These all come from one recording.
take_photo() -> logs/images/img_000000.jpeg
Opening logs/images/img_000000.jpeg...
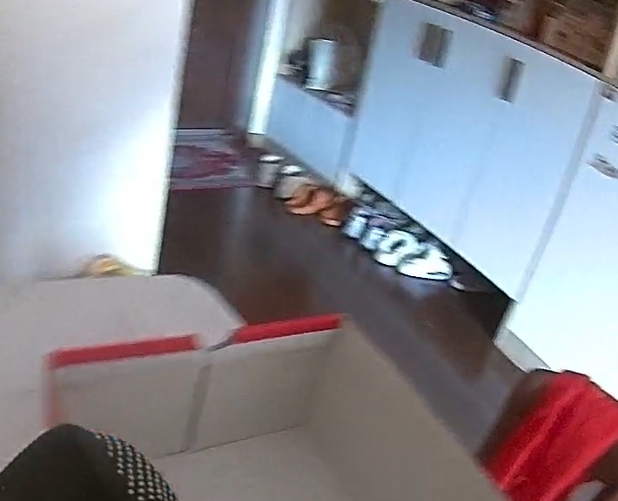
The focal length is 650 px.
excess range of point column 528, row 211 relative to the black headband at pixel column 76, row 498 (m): 1.88
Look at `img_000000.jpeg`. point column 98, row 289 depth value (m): 0.58
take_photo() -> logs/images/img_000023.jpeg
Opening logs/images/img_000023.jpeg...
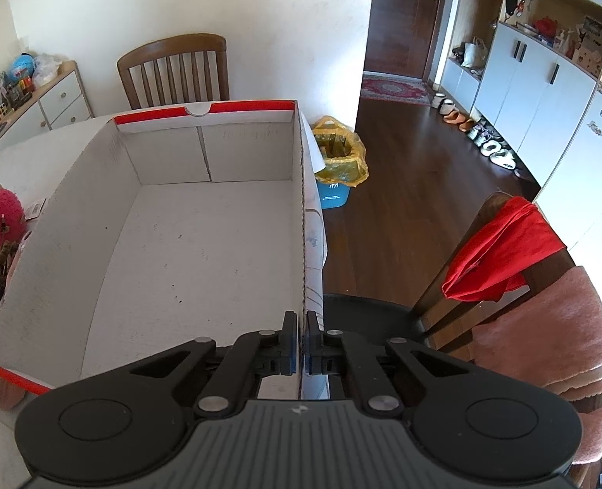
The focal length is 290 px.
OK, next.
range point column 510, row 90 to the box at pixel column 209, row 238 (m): 2.13
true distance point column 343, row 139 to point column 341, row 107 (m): 0.15
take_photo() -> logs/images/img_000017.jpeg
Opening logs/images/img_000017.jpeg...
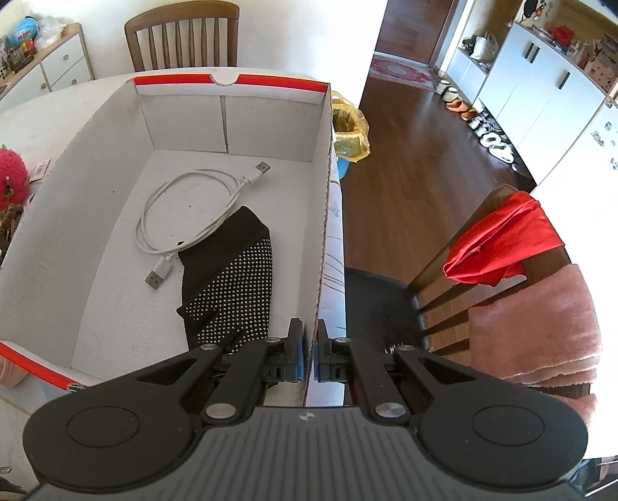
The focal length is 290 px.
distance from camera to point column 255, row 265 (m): 0.23
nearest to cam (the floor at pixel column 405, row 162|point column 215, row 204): point column 215, row 204
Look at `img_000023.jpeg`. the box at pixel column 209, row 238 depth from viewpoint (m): 0.28
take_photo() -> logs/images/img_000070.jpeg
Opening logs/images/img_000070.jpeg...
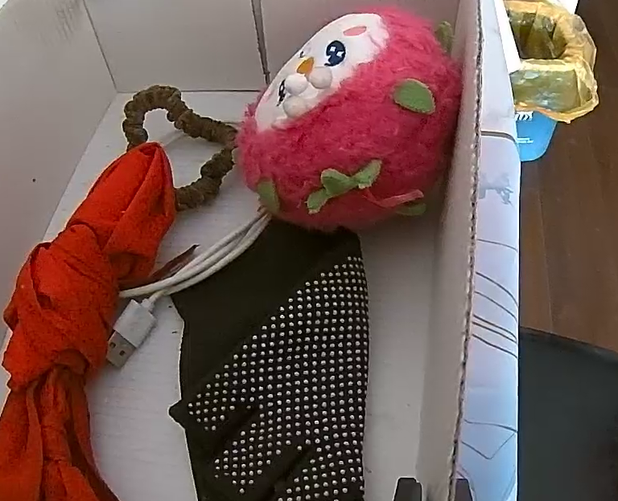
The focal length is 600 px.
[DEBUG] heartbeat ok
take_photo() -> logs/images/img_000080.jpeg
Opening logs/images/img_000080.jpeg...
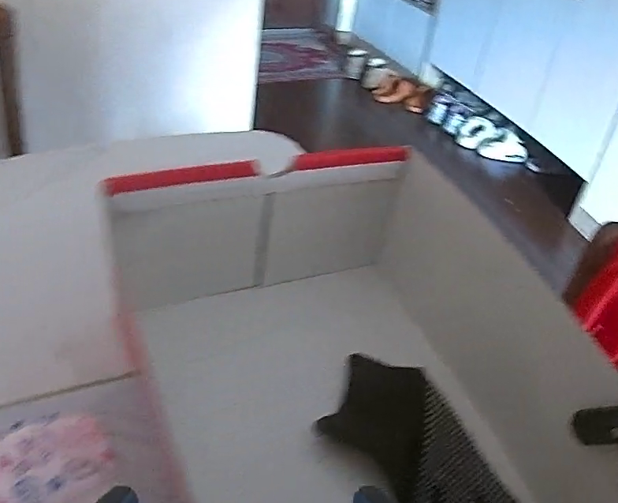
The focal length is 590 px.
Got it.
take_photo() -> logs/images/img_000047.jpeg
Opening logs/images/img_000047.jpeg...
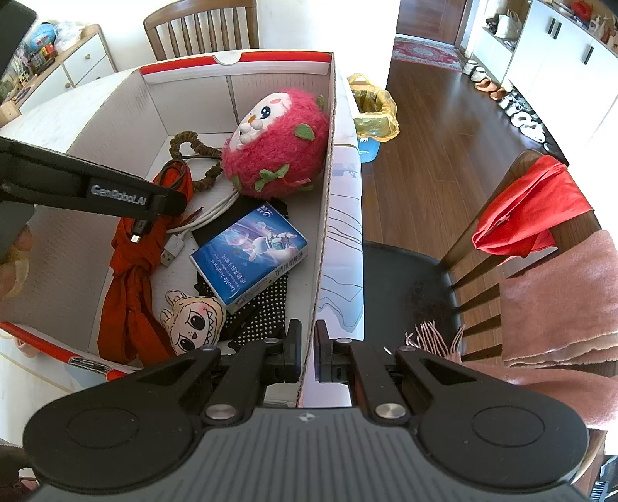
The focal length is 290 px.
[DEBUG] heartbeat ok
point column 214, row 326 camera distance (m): 0.18
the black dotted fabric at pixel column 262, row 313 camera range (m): 0.20
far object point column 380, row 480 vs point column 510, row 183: point column 510, row 183
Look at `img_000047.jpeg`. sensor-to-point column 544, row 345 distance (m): 0.26
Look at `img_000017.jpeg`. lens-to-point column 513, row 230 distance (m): 0.32
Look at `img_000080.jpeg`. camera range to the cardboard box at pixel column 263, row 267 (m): 0.40
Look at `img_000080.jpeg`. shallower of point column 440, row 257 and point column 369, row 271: point column 440, row 257
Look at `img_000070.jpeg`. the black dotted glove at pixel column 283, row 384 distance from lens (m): 0.22
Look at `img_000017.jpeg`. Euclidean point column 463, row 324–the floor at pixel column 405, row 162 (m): 1.16
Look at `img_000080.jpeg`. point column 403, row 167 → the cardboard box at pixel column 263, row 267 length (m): 0.12
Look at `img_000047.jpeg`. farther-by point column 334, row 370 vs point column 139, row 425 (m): 0.04
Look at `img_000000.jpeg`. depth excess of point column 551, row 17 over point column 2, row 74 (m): 0.99
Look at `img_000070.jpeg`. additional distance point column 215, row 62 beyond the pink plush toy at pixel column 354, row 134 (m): 0.12
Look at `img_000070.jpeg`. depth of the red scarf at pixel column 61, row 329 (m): 0.21
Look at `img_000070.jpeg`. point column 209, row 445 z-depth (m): 0.21
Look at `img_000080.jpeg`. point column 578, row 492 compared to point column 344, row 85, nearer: point column 578, row 492
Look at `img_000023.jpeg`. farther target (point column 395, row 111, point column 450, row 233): point column 395, row 111
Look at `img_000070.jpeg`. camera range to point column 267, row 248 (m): 0.26
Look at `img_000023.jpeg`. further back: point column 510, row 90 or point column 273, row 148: point column 510, row 90
